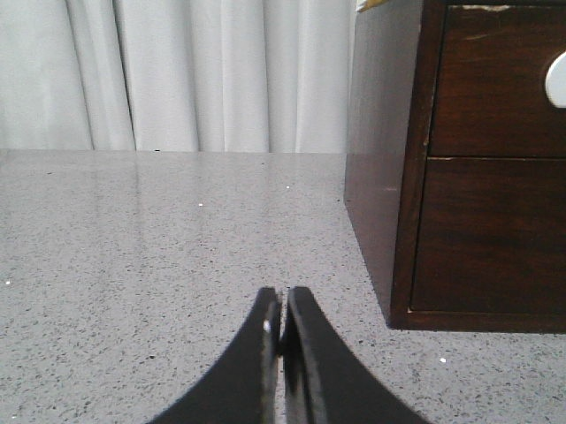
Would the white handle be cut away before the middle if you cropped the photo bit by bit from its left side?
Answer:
no
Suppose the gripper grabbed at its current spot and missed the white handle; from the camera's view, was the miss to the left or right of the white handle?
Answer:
left
